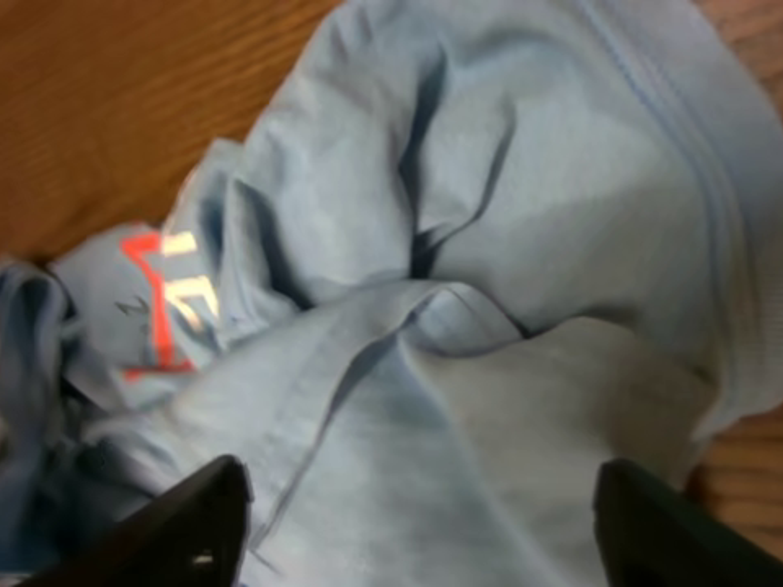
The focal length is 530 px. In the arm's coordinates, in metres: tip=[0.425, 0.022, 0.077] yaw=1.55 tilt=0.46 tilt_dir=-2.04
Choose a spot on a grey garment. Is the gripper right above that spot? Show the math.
Grey garment: at (467, 291)
Spot straight below the gripper: (489, 395)
Error right in the image: about -0.015 m
Error up in the image: about 0.019 m
Image right, in the arm's axes = (cos(yaw), sin(yaw)) = (cos(1.55), sin(1.55)) = (0.021, 1.000)
Image up, in the arm's axes = (-sin(yaw), cos(yaw)) = (-1.000, 0.021)
Move = error right * image right + error up * image up = -0.015 * (0.021, 1.000) + 0.019 * (-1.000, 0.021) = (-0.019, -0.015) m
New position = tip + move = (0.425, 0.022) + (-0.019, -0.015) = (0.406, 0.007) m
Length of the move = sqrt((-0.019)^2 + (-0.015)^2) = 0.024 m
Lined up (within 0.02 m)? 0.024 >= 0.02, so no
